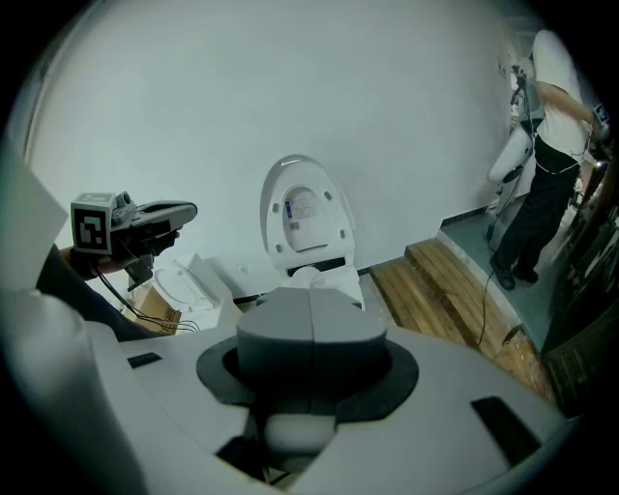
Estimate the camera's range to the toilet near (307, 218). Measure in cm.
Roughly 70.4 cm.
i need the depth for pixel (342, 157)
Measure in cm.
63.8 cm or so.
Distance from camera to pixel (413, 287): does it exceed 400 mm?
yes
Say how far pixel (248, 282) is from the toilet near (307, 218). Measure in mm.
Roughly 751 mm in a straight line.
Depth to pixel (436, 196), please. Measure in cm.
I'd estimate 84.9 cm.
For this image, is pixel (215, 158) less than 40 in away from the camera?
yes
